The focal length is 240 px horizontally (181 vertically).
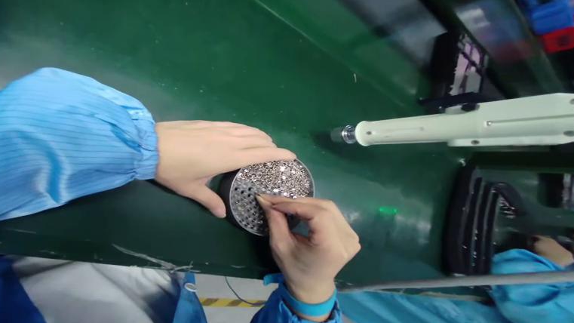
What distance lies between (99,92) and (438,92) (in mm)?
605

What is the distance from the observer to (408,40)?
0.520 metres

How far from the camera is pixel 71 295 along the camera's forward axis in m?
0.202

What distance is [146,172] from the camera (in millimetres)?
150

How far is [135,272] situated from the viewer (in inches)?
11.82

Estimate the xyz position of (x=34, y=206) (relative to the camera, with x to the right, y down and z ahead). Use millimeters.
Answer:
(-166, 42, 120)

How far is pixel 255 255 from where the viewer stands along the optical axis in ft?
0.931

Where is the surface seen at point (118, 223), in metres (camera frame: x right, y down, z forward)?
(-0.139, 0.072, 0.175)

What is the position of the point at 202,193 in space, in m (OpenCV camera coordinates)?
(-0.073, 0.038, 0.202)

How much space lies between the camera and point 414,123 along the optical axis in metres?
0.260

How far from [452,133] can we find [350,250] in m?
0.149

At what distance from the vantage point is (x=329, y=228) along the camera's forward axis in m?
0.222

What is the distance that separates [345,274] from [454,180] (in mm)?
401

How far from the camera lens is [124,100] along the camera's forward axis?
14.9 centimetres

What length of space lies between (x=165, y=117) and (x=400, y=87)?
0.430m

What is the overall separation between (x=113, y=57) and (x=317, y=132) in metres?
0.267

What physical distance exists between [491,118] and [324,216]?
6.04 inches

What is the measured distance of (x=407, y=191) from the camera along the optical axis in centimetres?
52.4
